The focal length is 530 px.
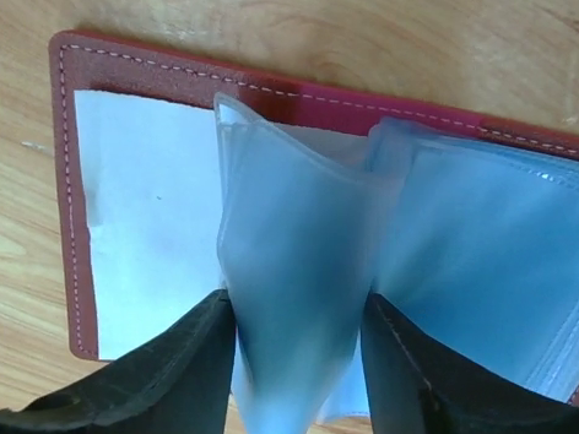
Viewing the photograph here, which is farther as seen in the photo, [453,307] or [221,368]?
[453,307]

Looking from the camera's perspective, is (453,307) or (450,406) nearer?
(450,406)

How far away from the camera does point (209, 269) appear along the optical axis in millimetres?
148

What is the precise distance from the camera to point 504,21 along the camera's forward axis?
4.48 inches

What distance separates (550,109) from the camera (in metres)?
0.121

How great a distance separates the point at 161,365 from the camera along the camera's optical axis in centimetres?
9.0

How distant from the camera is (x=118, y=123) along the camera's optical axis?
13.2 cm

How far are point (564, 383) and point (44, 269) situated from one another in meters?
0.158

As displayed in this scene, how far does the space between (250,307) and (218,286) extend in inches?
1.02

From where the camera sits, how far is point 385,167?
11.9 cm

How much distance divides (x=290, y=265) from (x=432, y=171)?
0.039 meters

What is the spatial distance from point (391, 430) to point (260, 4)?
0.304ft

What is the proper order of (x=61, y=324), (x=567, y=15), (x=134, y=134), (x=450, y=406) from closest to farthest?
(x=450, y=406) → (x=567, y=15) → (x=134, y=134) → (x=61, y=324)

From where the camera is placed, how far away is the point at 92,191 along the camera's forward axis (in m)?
0.141

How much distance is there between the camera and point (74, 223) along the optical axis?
15.1 cm

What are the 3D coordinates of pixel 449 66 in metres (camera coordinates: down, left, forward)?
(-0.034, -0.036, 0.120)

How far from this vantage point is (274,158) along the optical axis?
0.366 feet

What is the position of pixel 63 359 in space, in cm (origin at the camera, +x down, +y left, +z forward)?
(4.9, 7.8, 18.0)

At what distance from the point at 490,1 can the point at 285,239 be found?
6.7 centimetres

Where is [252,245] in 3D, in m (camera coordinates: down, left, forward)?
(0.007, 0.008, 0.120)

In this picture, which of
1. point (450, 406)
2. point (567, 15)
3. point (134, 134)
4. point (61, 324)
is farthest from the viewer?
point (61, 324)

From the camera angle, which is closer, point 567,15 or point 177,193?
point 567,15
